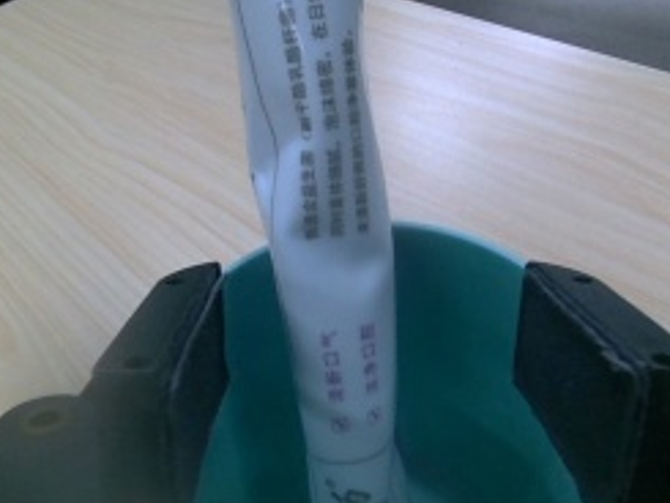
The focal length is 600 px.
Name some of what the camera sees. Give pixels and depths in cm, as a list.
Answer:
- white sachet (326, 200): 9.4 cm

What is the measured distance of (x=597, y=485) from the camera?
7.8 cm

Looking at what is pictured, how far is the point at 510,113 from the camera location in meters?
0.325

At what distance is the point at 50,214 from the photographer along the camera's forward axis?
0.306 m

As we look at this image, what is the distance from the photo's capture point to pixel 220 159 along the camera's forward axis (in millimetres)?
323

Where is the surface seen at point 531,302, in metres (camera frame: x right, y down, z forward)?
(0.031, 0.008, 0.094)

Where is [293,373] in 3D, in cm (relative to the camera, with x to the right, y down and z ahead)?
(-0.8, 2.2, 10.7)

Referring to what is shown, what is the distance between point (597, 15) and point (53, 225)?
71.59 inches

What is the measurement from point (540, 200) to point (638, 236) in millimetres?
44

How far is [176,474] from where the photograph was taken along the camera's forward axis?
7.2 cm

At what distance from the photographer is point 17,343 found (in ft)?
0.815

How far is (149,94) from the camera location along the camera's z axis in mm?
380

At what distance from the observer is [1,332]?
253mm

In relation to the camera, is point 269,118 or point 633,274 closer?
point 269,118

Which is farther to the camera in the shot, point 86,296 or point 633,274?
point 86,296

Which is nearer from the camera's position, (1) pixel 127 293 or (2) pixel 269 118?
(2) pixel 269 118

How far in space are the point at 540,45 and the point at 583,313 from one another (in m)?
0.330

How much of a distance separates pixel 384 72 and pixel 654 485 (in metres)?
0.327
